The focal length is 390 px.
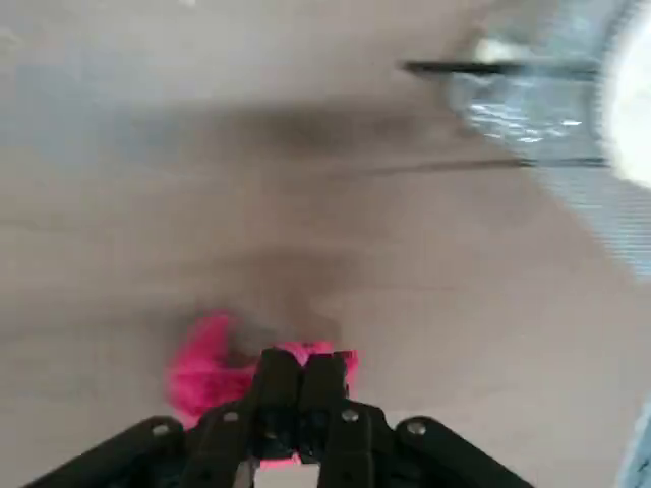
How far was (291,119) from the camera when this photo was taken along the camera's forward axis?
0.797 feet

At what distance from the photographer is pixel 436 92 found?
25.3cm

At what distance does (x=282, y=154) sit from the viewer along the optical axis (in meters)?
0.250

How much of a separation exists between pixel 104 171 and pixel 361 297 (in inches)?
7.59

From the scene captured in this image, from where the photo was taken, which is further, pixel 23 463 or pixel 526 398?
pixel 526 398

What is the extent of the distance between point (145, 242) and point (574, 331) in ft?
1.214

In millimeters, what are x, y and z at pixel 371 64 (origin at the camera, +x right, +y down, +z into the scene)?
(26, -112, 239)

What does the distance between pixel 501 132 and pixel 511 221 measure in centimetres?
6.9

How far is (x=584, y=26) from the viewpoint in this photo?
0.833ft

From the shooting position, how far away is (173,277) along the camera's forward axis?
10.55 inches

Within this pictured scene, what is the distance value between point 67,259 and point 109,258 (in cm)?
2.5

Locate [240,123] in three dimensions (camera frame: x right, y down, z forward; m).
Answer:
(-0.054, -0.076, 0.239)

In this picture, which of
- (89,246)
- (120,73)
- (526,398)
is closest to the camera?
(120,73)

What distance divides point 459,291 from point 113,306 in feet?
0.846

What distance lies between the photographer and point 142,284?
0.872 feet

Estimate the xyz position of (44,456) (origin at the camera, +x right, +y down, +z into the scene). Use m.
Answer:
(-0.221, 0.163, 0.304)

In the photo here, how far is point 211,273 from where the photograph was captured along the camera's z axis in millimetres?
272

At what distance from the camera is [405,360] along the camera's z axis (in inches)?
13.20

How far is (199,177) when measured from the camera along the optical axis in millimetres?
246

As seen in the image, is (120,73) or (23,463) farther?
(23,463)

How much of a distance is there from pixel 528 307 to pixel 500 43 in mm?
213

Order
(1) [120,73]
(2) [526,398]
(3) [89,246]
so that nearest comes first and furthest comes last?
1. (1) [120,73]
2. (3) [89,246]
3. (2) [526,398]
